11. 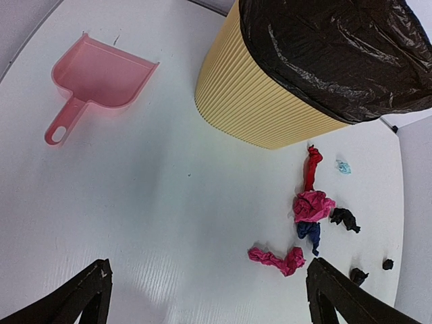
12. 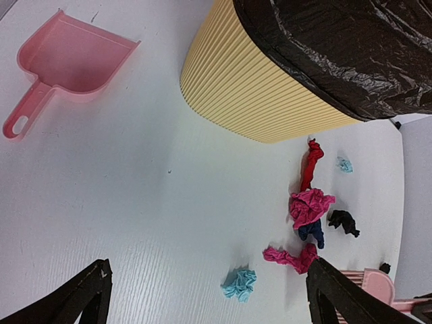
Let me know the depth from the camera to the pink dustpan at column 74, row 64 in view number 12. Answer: 25.1 centimeters
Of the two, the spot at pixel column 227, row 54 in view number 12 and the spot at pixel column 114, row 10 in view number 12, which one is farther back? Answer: The spot at pixel column 114, row 10 in view number 12
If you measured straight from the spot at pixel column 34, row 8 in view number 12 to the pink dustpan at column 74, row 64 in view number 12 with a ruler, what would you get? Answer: 14.5 centimeters
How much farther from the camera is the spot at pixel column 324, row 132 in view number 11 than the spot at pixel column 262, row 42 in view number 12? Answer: 13.3 centimeters
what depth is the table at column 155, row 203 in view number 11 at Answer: 30.2 centimeters
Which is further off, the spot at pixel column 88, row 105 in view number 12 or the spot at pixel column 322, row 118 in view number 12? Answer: The spot at pixel column 88, row 105 in view number 12
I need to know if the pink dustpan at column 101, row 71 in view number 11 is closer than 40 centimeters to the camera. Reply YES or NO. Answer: YES
